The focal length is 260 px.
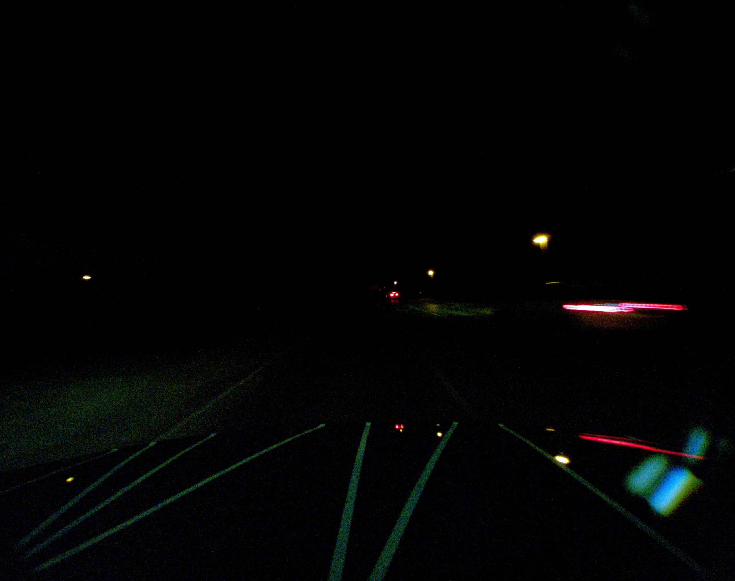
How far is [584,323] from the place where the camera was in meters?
5.89

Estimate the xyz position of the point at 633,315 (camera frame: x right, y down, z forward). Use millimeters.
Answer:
(5056, 419, 4944)

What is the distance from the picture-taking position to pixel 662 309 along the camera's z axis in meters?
4.79

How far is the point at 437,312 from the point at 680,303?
1371 cm

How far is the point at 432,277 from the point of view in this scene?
40741 mm

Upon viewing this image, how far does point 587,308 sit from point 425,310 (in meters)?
14.9

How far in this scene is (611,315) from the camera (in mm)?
5313

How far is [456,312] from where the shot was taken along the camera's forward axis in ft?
58.7

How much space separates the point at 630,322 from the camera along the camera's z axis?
16.4 feet

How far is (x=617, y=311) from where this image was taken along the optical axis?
17.2 feet

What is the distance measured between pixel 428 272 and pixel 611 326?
4522 centimetres

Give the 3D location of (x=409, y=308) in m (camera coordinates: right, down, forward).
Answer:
(3.75, 1.38, 23.75)

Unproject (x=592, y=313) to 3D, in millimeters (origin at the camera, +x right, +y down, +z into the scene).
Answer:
(4957, 435, 5715)

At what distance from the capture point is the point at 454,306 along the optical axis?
23.4 meters

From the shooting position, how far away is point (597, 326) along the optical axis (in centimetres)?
558
